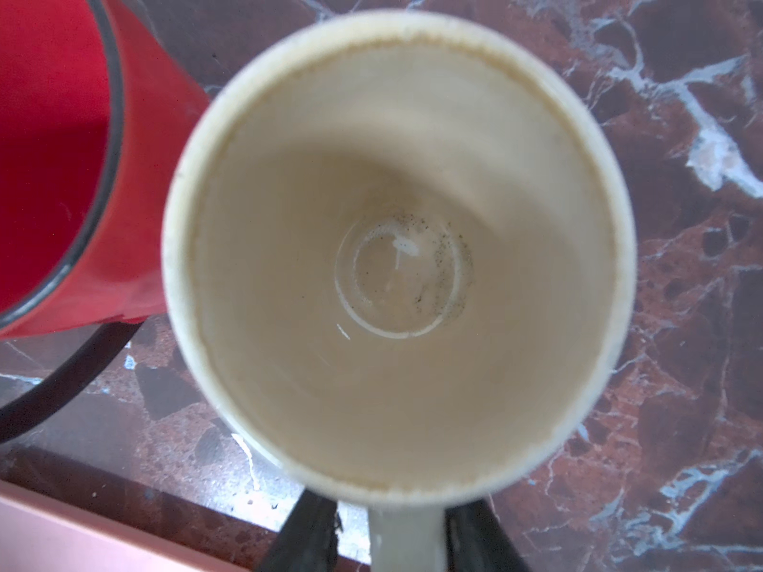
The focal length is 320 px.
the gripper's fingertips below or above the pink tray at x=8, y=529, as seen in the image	above
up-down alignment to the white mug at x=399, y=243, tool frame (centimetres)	up: 4
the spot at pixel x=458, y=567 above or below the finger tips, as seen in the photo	below
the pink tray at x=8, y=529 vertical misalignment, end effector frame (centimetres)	down: 8
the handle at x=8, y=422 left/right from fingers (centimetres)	left: 11
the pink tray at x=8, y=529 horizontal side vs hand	left
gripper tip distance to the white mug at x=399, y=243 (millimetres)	80
